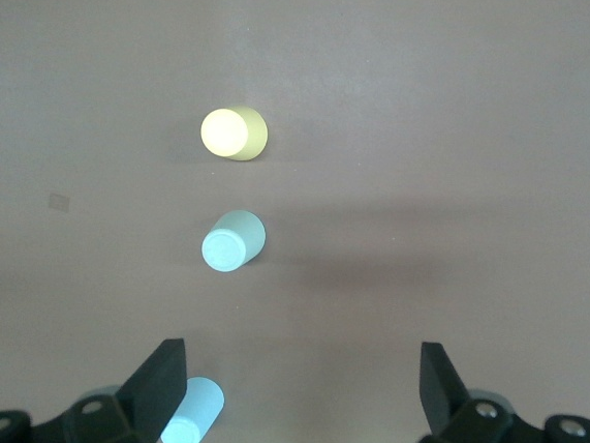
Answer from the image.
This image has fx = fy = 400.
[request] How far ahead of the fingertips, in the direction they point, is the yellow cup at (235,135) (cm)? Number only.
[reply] 33.3
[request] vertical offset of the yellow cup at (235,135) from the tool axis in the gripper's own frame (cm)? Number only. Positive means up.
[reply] 10.7
